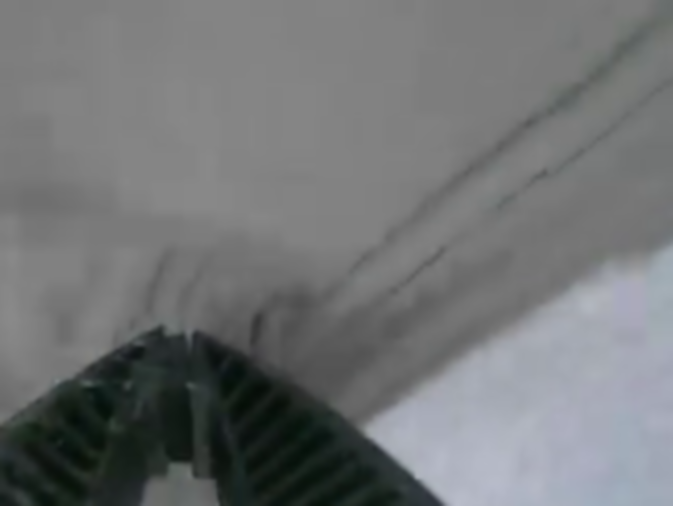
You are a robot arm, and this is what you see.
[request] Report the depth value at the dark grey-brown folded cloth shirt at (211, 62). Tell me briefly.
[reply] Roughly 146 mm.
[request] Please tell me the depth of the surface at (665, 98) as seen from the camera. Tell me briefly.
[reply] The camera is 156 mm from the surface at (665, 98).
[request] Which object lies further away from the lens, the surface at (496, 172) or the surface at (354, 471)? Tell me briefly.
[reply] My answer is the surface at (496, 172).
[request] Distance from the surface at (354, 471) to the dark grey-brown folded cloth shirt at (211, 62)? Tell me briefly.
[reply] It's about 72 mm.
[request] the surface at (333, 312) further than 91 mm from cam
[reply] Yes
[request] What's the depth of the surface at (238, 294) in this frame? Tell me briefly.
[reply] The depth is 164 mm.
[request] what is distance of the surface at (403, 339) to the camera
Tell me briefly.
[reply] Close to 170 mm.
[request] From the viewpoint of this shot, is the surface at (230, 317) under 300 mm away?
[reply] Yes
